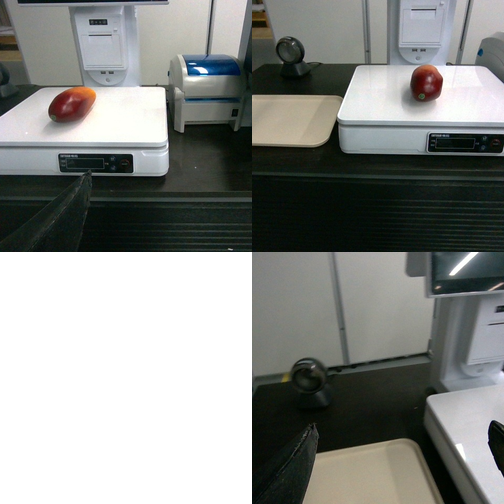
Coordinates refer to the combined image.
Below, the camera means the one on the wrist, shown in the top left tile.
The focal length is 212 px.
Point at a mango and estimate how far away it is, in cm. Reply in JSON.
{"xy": [71, 103], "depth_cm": 38.9}
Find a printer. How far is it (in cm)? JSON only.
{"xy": [210, 92], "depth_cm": 49.7}
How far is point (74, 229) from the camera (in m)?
0.08
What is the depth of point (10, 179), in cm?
40.6
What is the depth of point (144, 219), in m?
0.41
